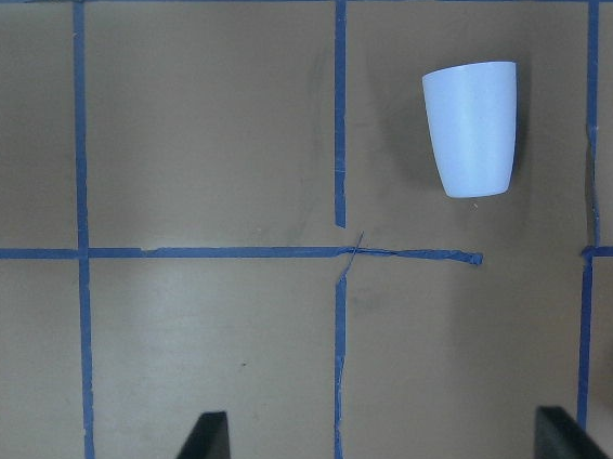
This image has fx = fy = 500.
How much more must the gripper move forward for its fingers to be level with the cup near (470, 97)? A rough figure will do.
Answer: roughly 27 cm
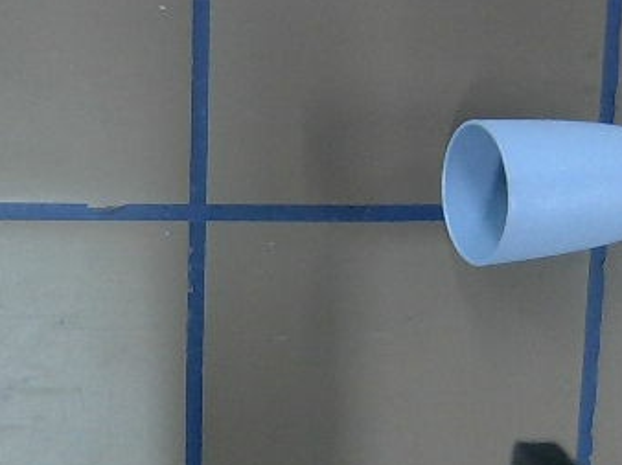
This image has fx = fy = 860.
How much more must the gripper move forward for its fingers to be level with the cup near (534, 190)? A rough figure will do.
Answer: roughly 28 cm
